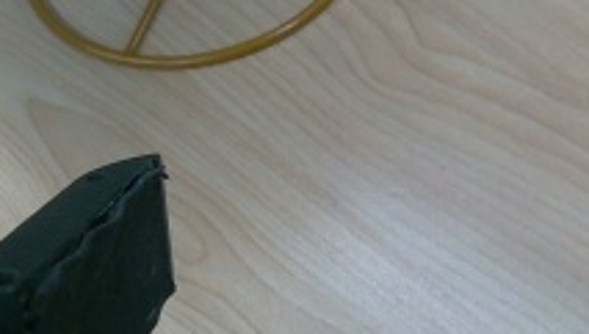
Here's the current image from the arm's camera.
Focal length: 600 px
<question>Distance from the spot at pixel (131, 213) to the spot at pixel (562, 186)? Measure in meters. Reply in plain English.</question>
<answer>The 3D distance between the spot at pixel (562, 186) and the spot at pixel (131, 213) comes to 0.168 m.</answer>
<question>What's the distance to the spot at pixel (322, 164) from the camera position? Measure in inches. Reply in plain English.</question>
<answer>Measured from the camera, the spot at pixel (322, 164) is 8.7 in away.</answer>
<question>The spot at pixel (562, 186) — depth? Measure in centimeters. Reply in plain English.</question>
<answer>Seen from the camera, the spot at pixel (562, 186) lies at a depth of 20.5 cm.</answer>
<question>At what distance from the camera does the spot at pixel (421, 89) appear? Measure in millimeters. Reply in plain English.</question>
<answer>The spot at pixel (421, 89) lies at roughly 229 mm from the camera.</answer>
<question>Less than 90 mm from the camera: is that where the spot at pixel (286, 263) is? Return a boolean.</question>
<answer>False</answer>
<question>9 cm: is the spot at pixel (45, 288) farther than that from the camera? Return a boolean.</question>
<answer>False</answer>
